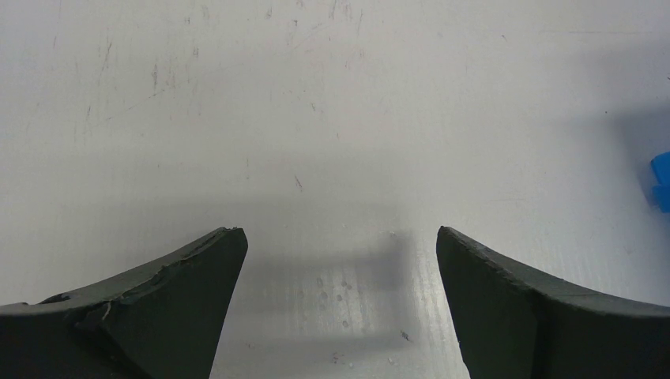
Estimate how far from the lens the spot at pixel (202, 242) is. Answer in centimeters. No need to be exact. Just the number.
12
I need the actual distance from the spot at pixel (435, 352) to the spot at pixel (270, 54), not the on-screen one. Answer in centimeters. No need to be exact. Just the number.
19
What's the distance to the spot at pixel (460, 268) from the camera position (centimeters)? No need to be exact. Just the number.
12
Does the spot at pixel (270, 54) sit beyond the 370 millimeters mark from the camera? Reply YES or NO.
NO
